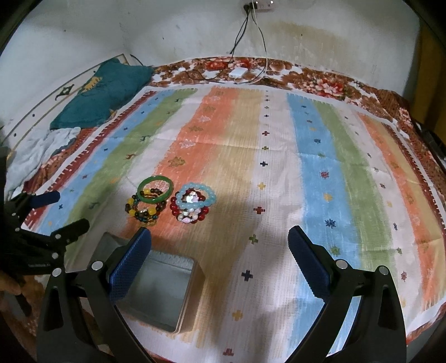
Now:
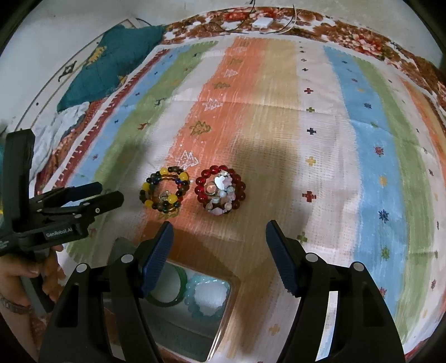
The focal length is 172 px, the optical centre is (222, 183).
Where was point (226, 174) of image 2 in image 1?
[194, 194]
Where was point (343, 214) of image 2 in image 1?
[288, 222]
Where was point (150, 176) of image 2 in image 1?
[135, 193]
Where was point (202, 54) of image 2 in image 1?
[183, 100]
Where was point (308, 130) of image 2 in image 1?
[261, 163]
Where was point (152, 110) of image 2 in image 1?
[138, 144]
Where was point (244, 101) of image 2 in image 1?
[213, 142]
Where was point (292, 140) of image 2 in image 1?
[247, 171]
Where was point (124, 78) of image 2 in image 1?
[114, 112]
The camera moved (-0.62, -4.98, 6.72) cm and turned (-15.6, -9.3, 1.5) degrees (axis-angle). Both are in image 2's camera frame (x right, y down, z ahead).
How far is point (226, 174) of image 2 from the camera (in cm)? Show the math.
In image 1: (194, 194)
Lens distortion: small
Without the rotation = (194, 194) rotated by (15.6, 9.3, -1.5) degrees = (222, 147)
Shift in y = 147 − 174 = -27 px
Pixels from centre = 147 − 183 = -36 px
Depth = (focal length × move down − pixels from centre × move ahead) / shift = (172 × (-4.98) − (-36) × 6.72) / (-27) = (-856.56 − (-241.92)) / (-27) = -614.64 / (-27) = 22.8 cm
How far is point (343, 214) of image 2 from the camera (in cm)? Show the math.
In image 1: (288, 222)
Lens distortion: too large to triangulate
Depth ≈ 18.1 cm
